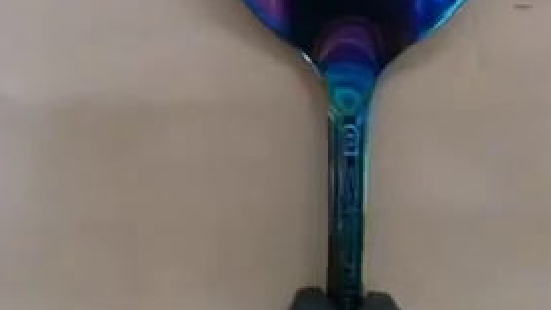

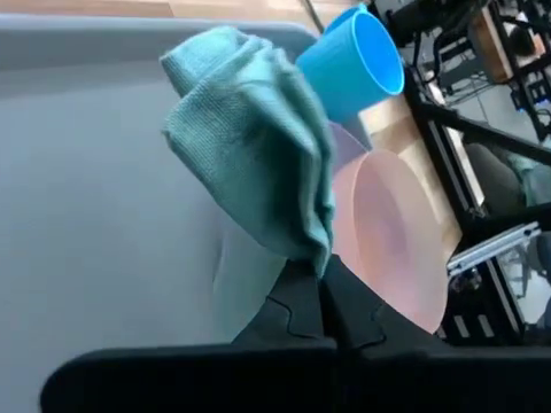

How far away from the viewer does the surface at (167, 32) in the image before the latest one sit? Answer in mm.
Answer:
Approximately 97 mm.
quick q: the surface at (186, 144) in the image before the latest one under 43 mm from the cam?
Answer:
No.
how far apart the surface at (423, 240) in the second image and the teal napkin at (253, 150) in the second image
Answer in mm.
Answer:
Approximately 337 mm.
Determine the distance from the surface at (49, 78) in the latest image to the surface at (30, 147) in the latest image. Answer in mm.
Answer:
Approximately 47 mm.
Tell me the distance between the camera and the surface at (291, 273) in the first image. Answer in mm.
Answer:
Approximately 104 mm.
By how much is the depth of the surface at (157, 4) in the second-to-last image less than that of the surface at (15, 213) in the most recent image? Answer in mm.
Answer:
106 mm.
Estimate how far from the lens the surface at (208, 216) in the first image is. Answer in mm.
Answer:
Approximately 102 mm.
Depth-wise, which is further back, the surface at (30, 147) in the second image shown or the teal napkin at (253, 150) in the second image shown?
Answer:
The surface at (30, 147) in the second image shown.
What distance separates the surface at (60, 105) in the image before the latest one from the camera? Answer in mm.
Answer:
Approximately 100 mm.
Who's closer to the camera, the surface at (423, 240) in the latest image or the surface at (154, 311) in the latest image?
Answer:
The surface at (154, 311) in the latest image.
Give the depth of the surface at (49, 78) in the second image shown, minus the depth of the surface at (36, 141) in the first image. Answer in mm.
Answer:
130 mm.
